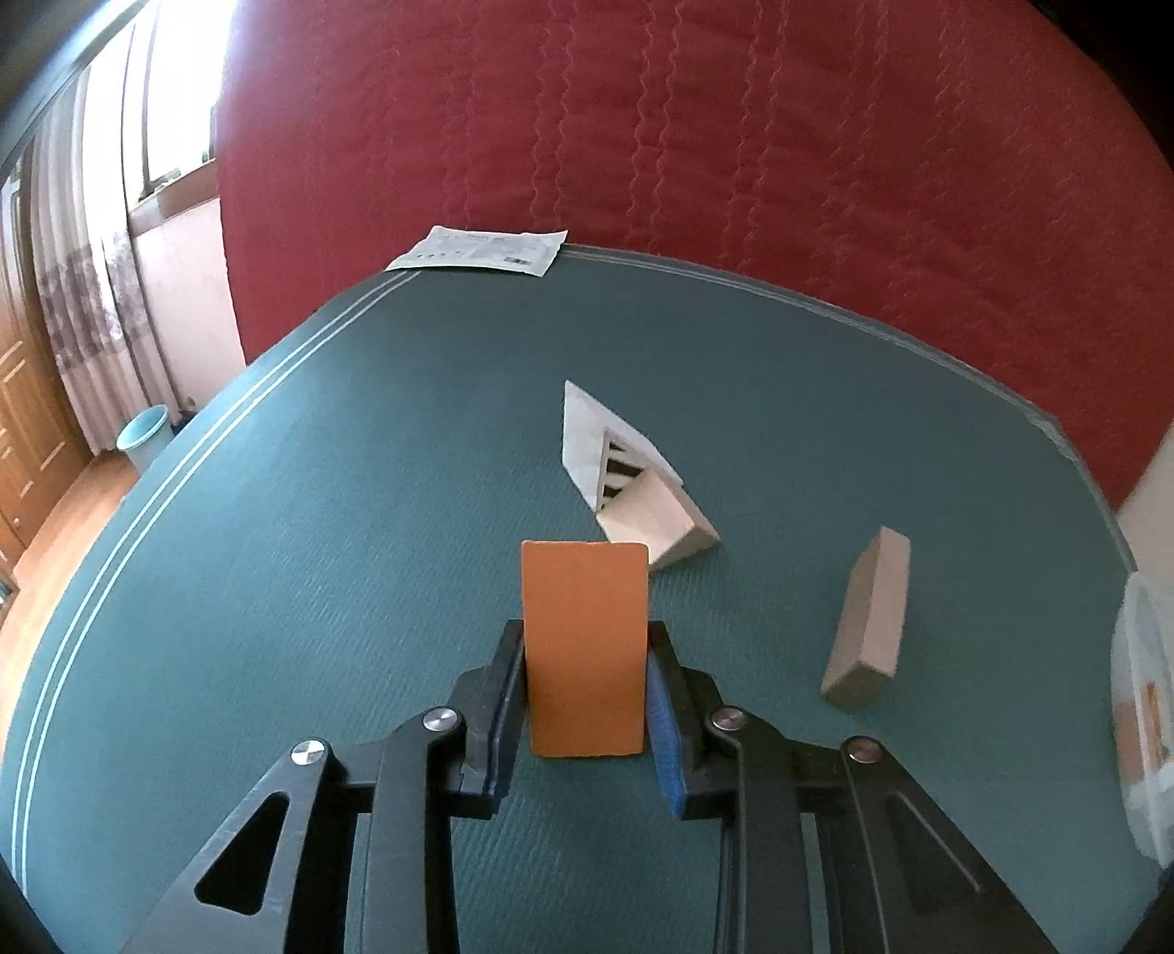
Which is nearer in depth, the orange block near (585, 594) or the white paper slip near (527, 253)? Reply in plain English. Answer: Of the two, the orange block near (585, 594) and the white paper slip near (527, 253), the one nearest the camera is the orange block.
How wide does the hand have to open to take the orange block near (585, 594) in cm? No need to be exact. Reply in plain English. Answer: For the orange block near (585, 594), the width is 3cm.
